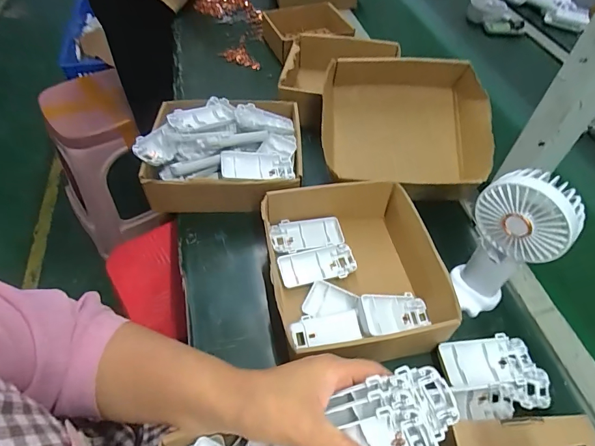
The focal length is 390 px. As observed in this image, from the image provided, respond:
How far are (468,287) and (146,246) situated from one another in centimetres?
61.2

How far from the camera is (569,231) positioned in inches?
13.40

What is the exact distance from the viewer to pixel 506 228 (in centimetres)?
37.7

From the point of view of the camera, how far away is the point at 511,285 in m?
0.484

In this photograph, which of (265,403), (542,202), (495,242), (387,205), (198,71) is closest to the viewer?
(265,403)

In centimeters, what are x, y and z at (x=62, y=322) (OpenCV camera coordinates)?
(-20.5, 8.7, 34.1)

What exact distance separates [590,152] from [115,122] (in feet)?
3.717

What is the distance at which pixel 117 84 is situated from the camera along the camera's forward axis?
1.230 meters

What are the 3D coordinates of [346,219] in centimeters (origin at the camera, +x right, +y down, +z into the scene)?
(6.8, -0.5, 54.2)

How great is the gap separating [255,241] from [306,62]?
0.475m

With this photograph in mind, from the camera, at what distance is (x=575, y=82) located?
374mm

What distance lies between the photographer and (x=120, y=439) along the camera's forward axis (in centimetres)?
42.9

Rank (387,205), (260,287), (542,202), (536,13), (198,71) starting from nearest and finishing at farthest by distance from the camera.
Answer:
1. (542,202)
2. (260,287)
3. (387,205)
4. (198,71)
5. (536,13)

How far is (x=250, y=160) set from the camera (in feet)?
1.736

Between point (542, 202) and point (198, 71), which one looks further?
point (198, 71)

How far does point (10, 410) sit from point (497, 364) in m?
0.426

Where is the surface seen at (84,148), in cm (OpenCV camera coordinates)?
(-60.2, -21.1, 110.7)

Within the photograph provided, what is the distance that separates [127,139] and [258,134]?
753 millimetres

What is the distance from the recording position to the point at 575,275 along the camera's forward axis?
582mm

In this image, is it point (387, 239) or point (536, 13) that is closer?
point (387, 239)

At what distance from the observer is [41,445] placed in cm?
24.0

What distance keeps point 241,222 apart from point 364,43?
0.451 metres

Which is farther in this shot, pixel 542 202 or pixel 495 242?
pixel 495 242
